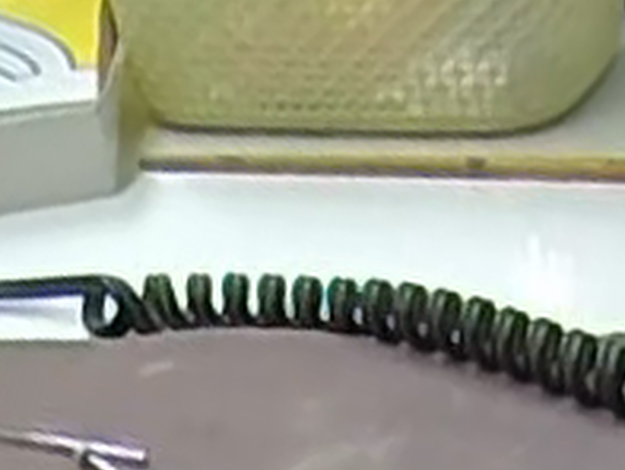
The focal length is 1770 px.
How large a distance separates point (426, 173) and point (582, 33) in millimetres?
68

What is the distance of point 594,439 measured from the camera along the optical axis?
1.184 feet

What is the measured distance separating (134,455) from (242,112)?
7.65 inches

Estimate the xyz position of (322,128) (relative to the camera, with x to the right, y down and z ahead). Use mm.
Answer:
(3, -33, 541)

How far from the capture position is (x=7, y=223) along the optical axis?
1.708ft

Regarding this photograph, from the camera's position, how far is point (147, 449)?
377 millimetres

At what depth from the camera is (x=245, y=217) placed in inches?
20.76

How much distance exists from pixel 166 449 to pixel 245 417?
0.018m

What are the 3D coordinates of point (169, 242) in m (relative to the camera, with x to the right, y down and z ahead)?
(-0.043, 0.002, 0.529)

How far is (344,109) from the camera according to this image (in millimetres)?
533

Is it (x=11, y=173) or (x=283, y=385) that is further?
(x=11, y=173)

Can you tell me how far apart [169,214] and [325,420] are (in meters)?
0.163

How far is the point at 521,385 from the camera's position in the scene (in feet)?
1.247

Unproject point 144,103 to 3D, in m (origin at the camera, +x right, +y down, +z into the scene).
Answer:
(-0.054, -0.042, 0.568)

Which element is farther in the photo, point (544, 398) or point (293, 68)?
point (293, 68)

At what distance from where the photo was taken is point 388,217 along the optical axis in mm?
518

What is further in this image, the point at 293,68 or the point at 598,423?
the point at 293,68

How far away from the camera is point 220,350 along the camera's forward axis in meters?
0.413

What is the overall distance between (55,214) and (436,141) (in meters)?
0.116

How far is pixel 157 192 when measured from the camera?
529 mm

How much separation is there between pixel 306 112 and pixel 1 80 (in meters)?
0.094
